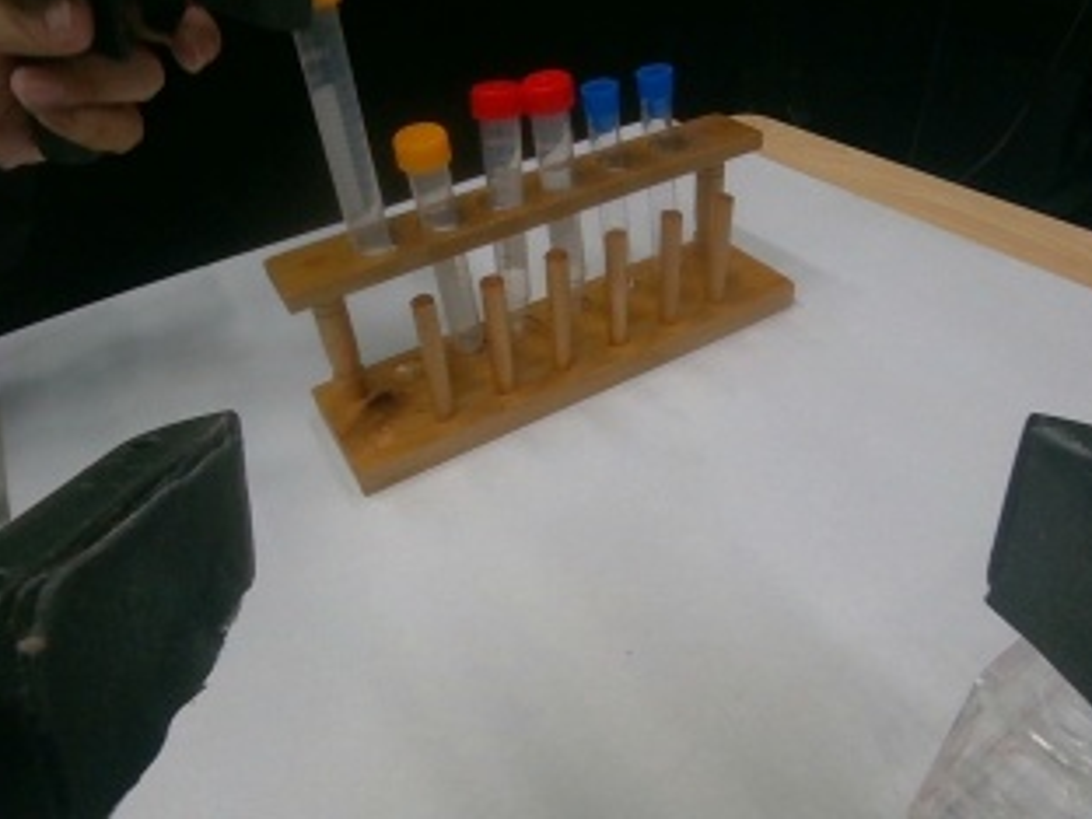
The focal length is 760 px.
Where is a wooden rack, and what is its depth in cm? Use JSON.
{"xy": [414, 407], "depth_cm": 34.3}
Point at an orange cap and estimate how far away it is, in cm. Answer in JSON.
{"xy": [421, 141], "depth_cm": 29.1}
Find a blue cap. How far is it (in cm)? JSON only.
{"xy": [600, 89], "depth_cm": 33.3}
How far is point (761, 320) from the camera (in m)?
0.39
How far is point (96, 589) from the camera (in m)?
0.06
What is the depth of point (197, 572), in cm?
7.6
